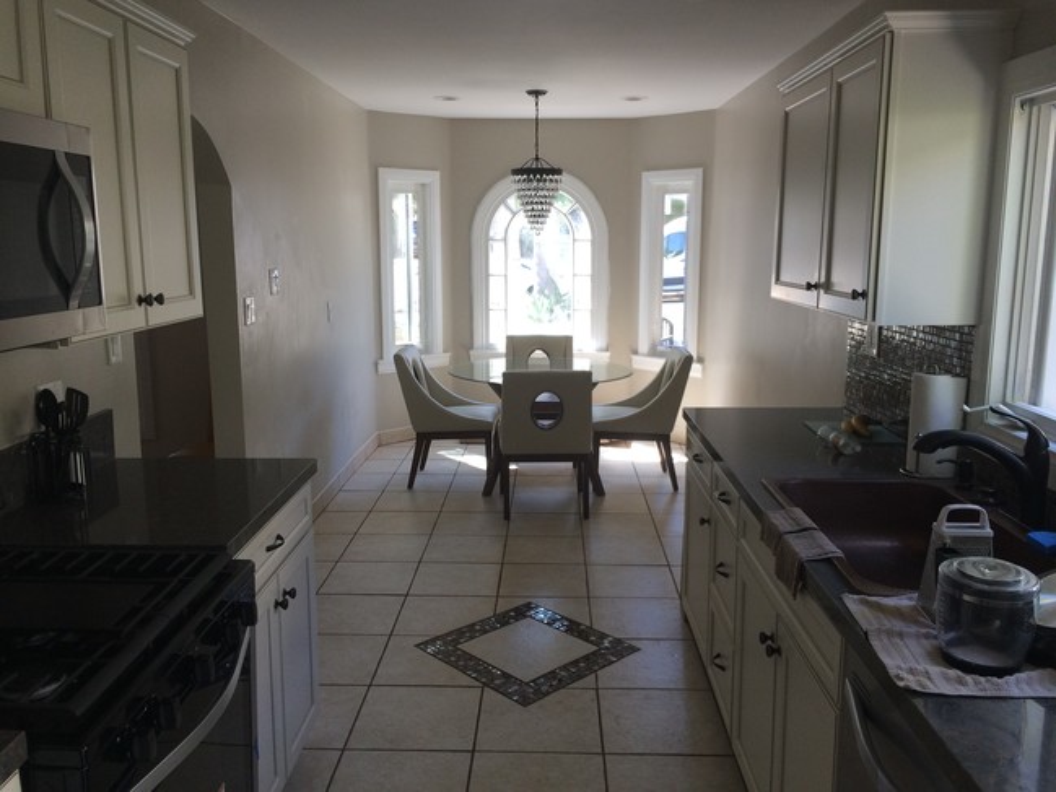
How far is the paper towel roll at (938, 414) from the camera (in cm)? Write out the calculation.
Opposite edges: (940, 374), (928, 477)
Actual size ≈ 28.4 cm
Apparent size = √((940 - 928)² + (477 - 374)²) = 104 px
Focal length ≈ 890 px
Distance = focal length · actual size / apparent size = 890 · 28.4 / 104 = 243.0 cm
